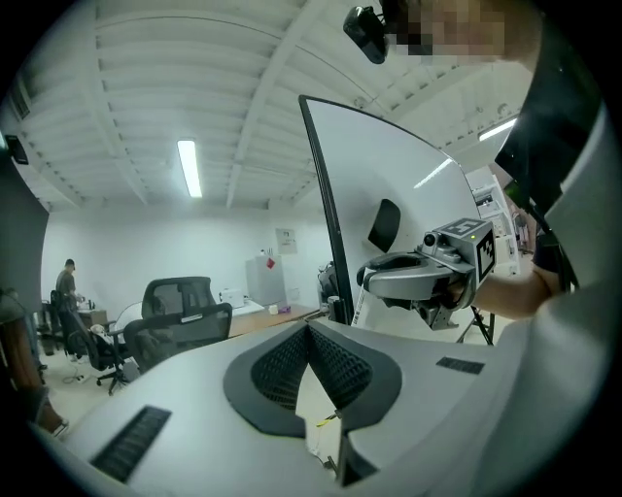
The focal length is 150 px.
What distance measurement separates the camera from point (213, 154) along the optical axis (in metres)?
1.713

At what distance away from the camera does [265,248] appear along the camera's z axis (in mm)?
3114

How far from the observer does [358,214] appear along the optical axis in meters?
0.296

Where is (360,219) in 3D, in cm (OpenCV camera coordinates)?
(10.5, -5.5, 29.4)

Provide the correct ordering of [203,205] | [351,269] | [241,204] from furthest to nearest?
[241,204] → [203,205] → [351,269]

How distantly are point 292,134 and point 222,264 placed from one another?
2.540 m

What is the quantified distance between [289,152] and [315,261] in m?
2.386

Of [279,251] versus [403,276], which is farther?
[279,251]

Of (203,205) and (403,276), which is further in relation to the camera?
(203,205)

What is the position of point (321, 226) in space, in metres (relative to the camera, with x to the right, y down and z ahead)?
(0.310, -0.520, 3.811)

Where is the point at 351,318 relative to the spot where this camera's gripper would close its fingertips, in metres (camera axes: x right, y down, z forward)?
(0.067, 0.077, 0.133)

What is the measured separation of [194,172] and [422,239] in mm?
2258

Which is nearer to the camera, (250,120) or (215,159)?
(250,120)

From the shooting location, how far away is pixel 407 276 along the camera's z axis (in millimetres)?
138

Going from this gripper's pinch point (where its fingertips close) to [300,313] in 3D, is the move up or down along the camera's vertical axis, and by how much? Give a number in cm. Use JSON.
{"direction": "down", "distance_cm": 68.8}

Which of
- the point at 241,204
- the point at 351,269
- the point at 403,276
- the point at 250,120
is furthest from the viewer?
the point at 241,204

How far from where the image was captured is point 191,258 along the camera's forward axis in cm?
230.9

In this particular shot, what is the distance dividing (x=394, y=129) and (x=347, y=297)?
654mm

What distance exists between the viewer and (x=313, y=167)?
2.504 metres

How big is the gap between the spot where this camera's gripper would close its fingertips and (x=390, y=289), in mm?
88

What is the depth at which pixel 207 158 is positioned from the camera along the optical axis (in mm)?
1748

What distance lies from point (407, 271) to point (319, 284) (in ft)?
11.000

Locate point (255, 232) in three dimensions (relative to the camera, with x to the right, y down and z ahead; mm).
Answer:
(-1178, -304, 3081)

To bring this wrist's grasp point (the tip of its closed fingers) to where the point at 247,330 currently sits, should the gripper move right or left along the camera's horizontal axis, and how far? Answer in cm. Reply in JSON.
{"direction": "left", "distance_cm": 56.5}

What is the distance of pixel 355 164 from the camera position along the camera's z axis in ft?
1.071

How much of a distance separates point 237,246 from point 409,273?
3.116 metres

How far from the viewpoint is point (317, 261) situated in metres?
3.541
